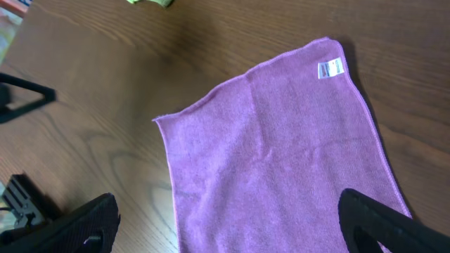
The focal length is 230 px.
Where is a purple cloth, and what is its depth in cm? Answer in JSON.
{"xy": [272, 144], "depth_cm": 32.6}
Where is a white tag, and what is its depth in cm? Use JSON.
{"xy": [330, 69], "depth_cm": 31.5}
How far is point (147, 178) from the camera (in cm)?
40.0
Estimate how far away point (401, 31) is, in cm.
29.0
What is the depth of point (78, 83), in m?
0.53
